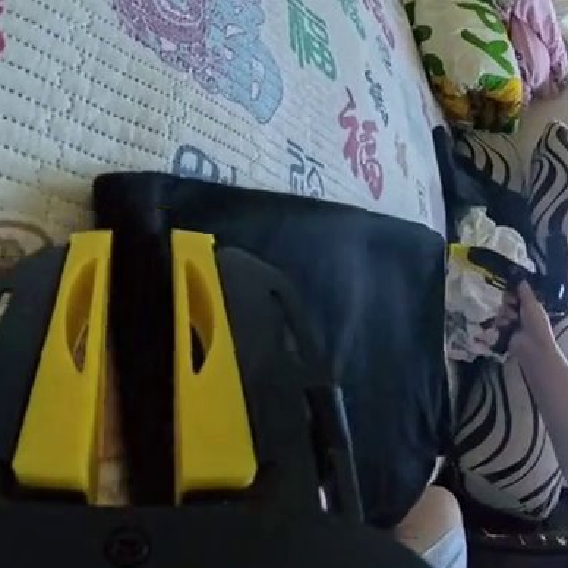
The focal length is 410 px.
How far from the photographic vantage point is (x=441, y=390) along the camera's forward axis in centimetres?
61.6

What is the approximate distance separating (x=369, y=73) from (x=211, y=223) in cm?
46.1

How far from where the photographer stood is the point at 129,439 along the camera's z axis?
0.616 ft

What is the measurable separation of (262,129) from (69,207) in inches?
7.09

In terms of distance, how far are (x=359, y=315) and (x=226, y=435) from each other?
0.307 m

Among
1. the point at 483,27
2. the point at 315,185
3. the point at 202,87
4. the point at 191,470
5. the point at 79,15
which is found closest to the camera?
the point at 191,470

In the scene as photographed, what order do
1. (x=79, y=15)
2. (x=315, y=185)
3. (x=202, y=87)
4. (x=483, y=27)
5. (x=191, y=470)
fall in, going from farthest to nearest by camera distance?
(x=483, y=27), (x=315, y=185), (x=202, y=87), (x=79, y=15), (x=191, y=470)

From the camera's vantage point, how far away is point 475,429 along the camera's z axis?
829 millimetres

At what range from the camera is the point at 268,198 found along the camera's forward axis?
26.2 cm

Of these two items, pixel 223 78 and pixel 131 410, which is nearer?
pixel 131 410

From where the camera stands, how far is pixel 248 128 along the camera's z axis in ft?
0.952

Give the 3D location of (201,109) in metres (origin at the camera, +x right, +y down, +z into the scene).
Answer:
(-0.049, -0.113, 0.249)

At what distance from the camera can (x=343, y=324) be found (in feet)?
1.112

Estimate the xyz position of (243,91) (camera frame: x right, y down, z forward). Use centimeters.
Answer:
(-2.4, -14.3, 29.0)

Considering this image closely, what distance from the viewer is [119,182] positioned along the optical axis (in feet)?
0.586

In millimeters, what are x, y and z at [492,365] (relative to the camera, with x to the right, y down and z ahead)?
(472, 184, 895)

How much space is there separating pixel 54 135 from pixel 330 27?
428 mm

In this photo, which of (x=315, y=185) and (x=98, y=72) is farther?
(x=315, y=185)

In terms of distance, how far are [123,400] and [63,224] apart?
0.089 m

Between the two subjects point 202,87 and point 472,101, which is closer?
point 202,87

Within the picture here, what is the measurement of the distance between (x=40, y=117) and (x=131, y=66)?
0.237 ft

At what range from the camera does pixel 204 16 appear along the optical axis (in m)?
0.261

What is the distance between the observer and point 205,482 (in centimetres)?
6.6
